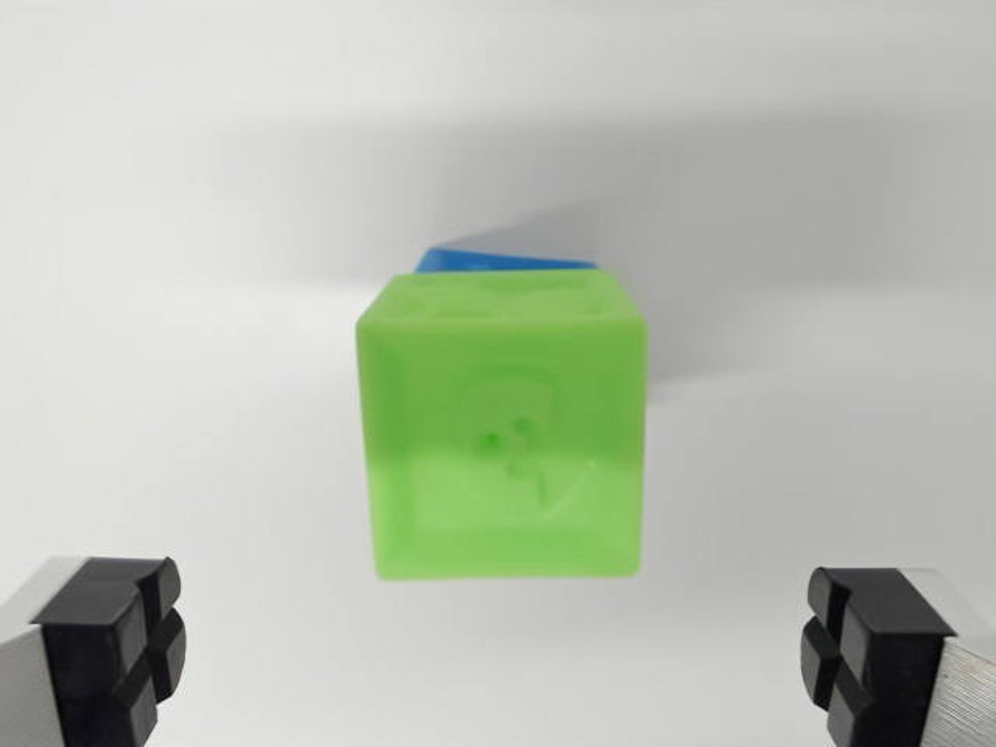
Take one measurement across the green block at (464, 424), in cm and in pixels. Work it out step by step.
True size ≈ 5.3 cm
Opposite edges: (364, 426), (643, 421)
Apparent size = √((643 − 364)² + (426 − 421)²) = 279 px
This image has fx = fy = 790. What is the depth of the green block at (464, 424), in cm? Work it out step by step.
Distance from the camera = focal length × true size / apparent size = 790 × 5.3 / 279 = 15.0 cm
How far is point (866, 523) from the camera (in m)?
0.270
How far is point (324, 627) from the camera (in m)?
0.284
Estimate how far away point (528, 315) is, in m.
0.152
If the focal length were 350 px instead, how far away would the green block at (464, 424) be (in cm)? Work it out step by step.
Distance from the camera = focal length × true size / apparent size = 350 × 5.3 / 279 = 6.6 cm
